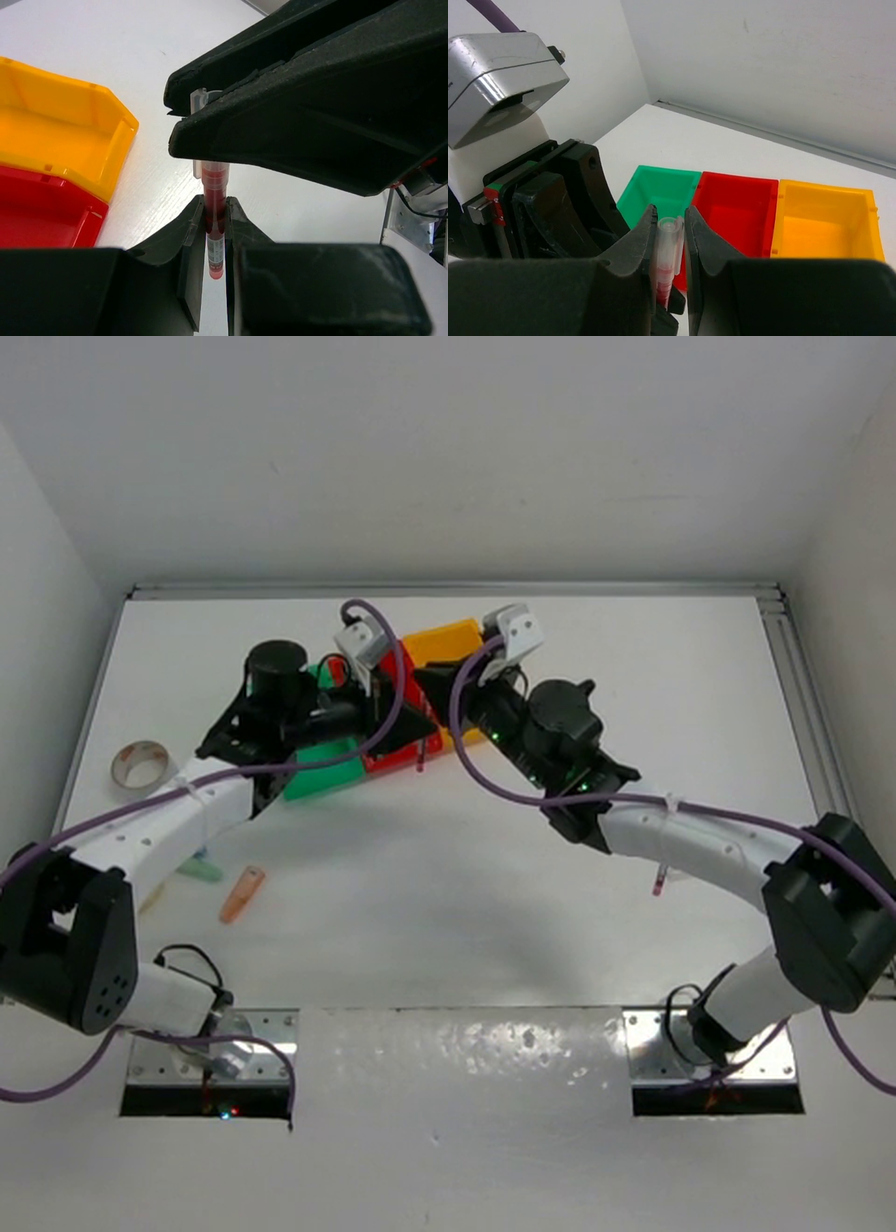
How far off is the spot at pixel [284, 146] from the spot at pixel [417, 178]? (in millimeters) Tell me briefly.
Just about 57 millimeters.
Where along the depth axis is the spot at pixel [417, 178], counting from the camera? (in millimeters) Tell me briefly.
Maybe 103 millimeters.
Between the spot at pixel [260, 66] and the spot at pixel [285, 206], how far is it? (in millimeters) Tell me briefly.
About 346 millimeters.
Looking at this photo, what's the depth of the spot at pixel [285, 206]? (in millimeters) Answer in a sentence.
The spot at pixel [285, 206] sits about 416 millimeters away.
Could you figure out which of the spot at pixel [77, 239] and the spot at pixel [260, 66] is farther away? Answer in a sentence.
The more distant is the spot at pixel [77, 239].
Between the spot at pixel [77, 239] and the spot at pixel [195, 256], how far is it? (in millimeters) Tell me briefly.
Straight line: 228 millimeters.
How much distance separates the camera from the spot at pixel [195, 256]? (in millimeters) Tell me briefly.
Estimated at 93 millimeters.
